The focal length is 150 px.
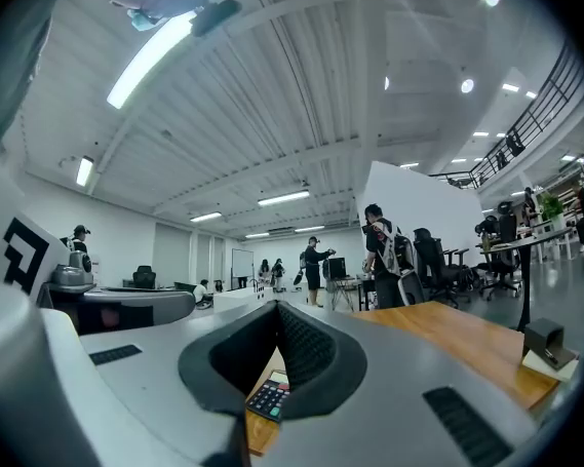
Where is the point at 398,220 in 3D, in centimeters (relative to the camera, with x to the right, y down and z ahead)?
(231.3, -27.0, 303.2)

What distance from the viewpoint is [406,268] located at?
147.4cm

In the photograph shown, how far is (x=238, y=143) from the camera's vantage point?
2.068m

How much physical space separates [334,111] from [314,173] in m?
1.484

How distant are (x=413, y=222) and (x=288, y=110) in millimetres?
3281

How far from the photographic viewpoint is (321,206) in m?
4.985

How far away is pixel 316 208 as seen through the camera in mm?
5107

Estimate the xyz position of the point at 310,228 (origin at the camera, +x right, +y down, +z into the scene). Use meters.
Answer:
(0.716, -0.197, 5.969)

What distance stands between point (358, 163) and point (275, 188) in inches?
75.45

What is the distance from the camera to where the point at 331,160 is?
2.708 m

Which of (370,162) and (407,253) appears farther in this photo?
(370,162)

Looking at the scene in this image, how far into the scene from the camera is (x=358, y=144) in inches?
82.81

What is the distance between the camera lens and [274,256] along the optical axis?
6.177 m

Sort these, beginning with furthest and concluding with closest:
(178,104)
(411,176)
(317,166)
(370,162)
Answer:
(411,176)
(317,166)
(370,162)
(178,104)

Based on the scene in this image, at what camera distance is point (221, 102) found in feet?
4.435

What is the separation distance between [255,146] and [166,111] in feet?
4.445

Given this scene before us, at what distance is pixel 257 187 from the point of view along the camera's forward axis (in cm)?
343.9

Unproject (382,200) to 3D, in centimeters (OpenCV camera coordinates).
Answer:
(205.2, -72.4, 323.9)

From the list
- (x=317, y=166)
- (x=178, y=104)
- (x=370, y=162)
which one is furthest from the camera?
(x=317, y=166)

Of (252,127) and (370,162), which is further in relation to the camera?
(370,162)

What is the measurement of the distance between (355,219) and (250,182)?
4149mm

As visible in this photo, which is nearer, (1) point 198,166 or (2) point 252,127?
(2) point 252,127

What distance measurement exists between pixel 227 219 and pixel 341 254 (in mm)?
4465
